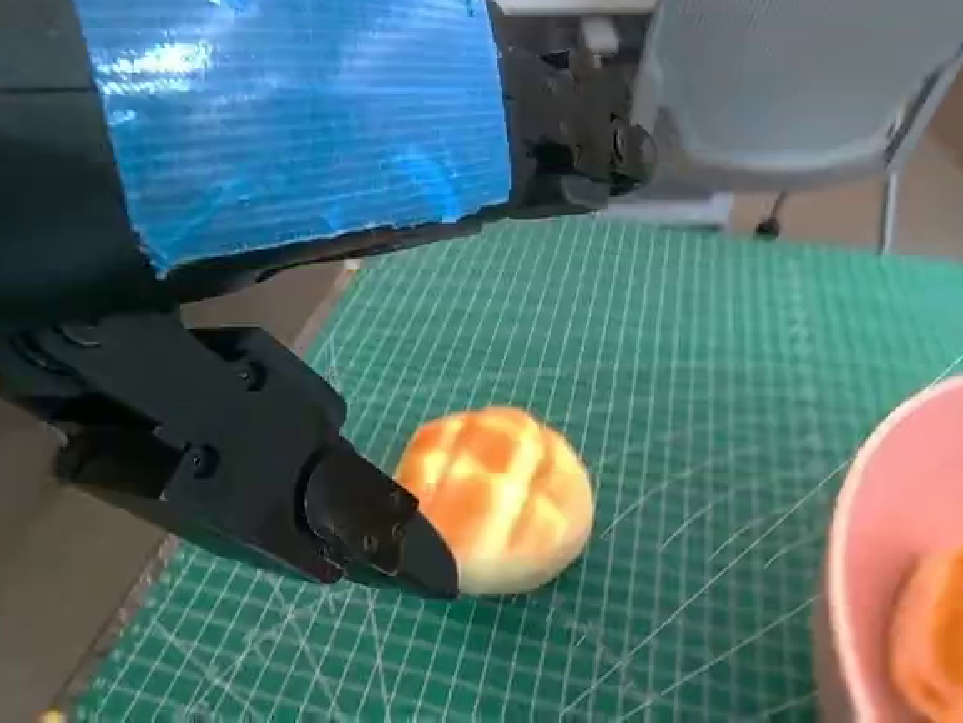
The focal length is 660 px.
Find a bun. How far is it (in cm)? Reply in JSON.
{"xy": [499, 498], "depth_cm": 22.9}
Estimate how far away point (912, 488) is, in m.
0.214
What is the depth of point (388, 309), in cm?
37.4
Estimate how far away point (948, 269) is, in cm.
40.3
